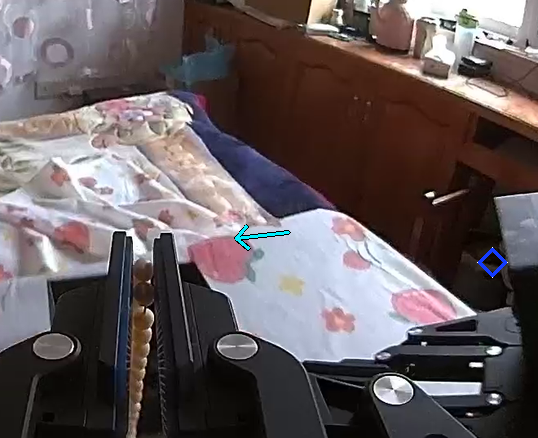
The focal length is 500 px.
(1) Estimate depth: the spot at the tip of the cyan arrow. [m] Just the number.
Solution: 0.57
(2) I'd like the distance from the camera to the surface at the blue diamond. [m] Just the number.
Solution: 1.60
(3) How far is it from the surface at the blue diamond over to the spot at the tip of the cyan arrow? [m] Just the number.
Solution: 1.31
